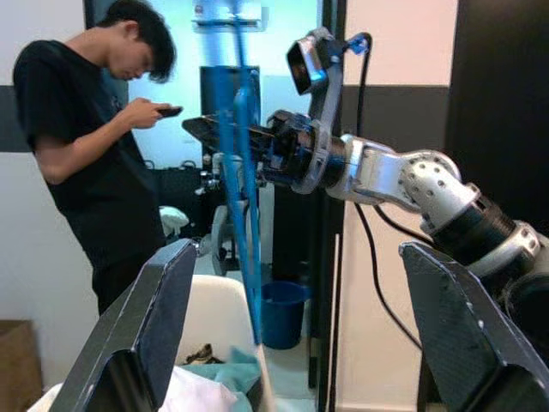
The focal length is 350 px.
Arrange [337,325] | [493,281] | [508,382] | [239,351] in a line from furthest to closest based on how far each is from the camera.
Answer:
1. [337,325]
2. [239,351]
3. [493,281]
4. [508,382]

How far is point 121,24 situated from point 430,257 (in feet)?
3.43

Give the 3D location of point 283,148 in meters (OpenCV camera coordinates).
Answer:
(0.005, -0.049, 0.301)

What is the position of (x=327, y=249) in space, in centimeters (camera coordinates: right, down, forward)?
(14.4, 12.8, 101.1)

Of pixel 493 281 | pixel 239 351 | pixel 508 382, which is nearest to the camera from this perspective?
pixel 508 382

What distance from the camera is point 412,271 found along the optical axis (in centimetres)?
10.2

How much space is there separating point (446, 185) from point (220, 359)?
2.114 feet

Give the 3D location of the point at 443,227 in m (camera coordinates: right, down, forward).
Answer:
(0.135, 0.019, 0.284)

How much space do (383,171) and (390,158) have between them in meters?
0.01

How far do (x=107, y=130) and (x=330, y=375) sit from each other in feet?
3.11

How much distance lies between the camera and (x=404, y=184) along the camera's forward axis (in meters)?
0.30

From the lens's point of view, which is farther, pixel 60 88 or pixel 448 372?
pixel 60 88

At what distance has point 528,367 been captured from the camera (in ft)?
0.21

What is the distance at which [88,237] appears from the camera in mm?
912

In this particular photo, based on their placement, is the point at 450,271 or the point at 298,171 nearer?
the point at 450,271

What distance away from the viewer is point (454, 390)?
76 mm

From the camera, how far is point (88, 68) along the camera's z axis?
891 mm

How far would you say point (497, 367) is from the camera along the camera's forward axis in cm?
6.5

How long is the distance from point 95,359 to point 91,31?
106.7 centimetres

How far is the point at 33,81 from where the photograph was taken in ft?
2.72

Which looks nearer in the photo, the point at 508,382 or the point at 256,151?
the point at 508,382

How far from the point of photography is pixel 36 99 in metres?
0.83
